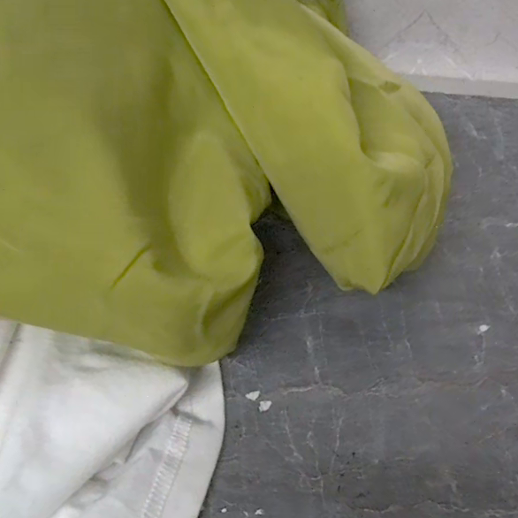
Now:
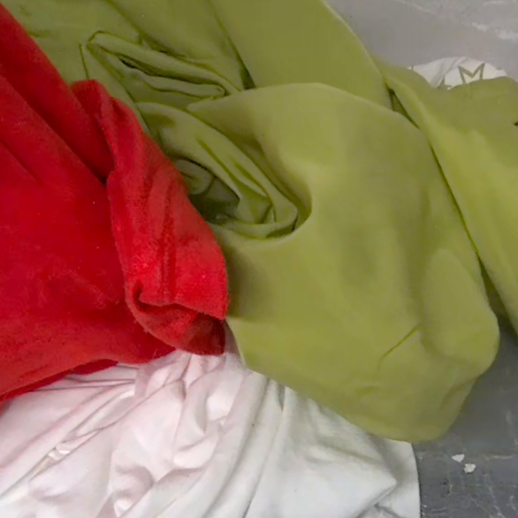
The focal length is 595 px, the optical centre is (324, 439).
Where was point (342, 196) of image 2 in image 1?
[17, 84]
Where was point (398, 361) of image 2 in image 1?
[127, 293]
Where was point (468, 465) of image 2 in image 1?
[264, 402]
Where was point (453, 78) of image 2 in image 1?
out of view
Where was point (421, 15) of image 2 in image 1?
out of view
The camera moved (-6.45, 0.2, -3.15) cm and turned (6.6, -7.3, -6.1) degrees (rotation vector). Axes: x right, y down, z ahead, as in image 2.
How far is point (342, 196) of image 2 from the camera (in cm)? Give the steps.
In image 1: (17, 84)
Lens distortion: small, but non-square pixels can throw off triangulation
Depth by eye ≈ 23.2 cm
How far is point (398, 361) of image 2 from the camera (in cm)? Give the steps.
In image 1: (127, 293)
Lens distortion: small, but non-square pixels can throw off triangulation
Depth by eye ≈ 23.8 cm
